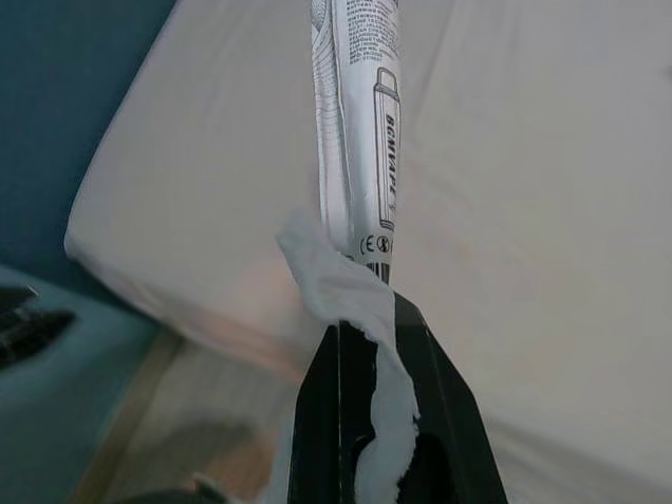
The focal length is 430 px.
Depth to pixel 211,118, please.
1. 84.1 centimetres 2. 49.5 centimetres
2.
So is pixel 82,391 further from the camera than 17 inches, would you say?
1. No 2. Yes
2.
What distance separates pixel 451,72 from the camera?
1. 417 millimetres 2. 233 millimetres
1.
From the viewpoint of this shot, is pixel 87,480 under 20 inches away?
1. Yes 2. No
2.
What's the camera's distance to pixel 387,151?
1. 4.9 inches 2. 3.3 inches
1.
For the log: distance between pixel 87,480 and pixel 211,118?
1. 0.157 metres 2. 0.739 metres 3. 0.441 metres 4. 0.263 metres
2.
